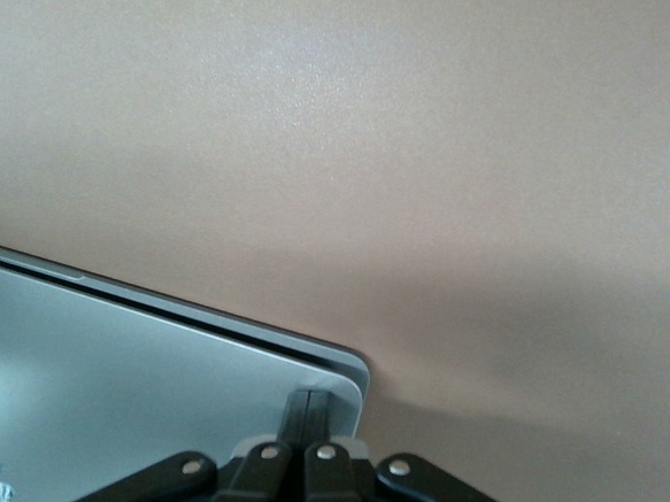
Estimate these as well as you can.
Quick check: how far is the point at column 507, row 469 from the point at column 398, row 465?
A. 9.5 centimeters B. 6.1 centimeters
A
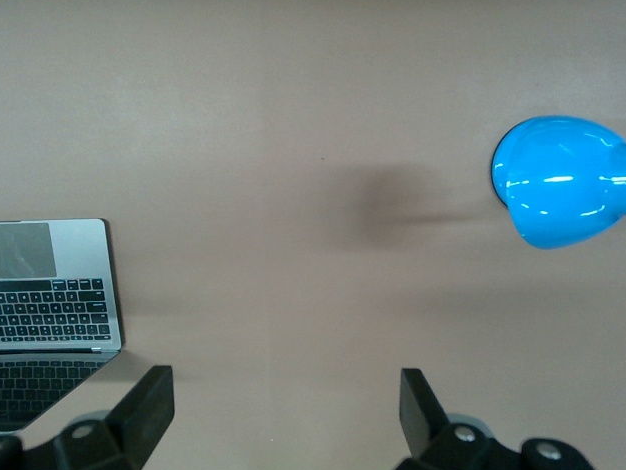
Quick check: how far is the point at column 36, row 459 from the point at column 560, row 268?
A. 30.7 centimeters B. 21.1 centimeters C. 44.5 centimeters D. 64.6 centimeters
D
